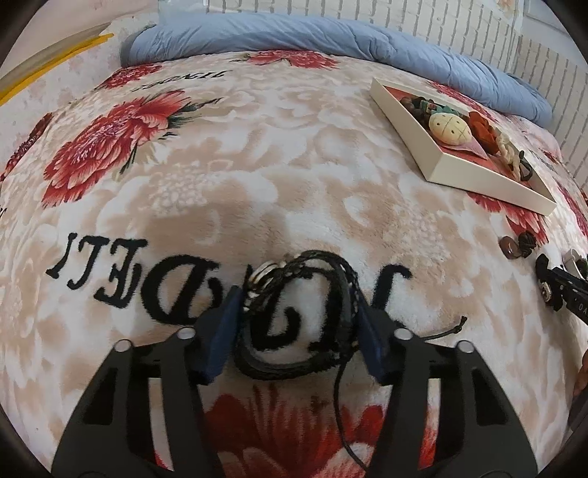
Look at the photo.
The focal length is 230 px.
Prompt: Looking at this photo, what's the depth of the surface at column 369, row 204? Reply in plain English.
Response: Along the camera's viewing axis, the surface at column 369, row 204 is 160 millimeters out.

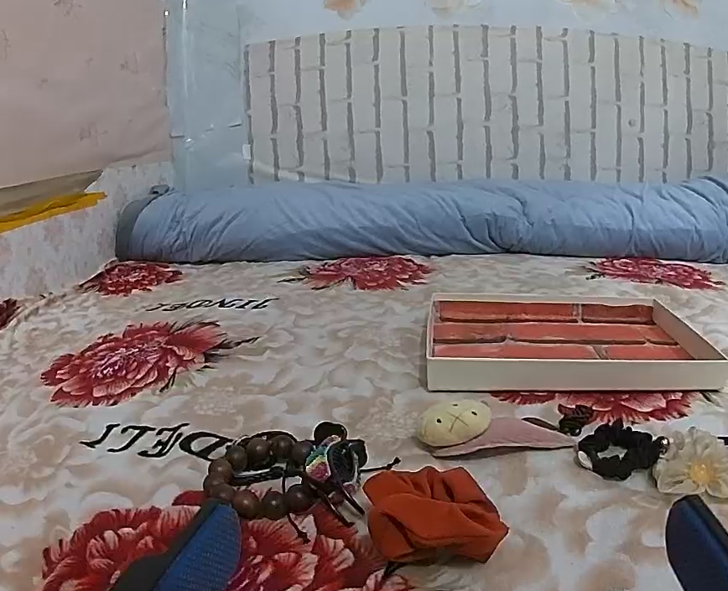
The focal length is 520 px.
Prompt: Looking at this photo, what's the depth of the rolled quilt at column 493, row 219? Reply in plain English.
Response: Along the camera's viewing axis, the rolled quilt at column 493, row 219 is 1105 millimeters out.

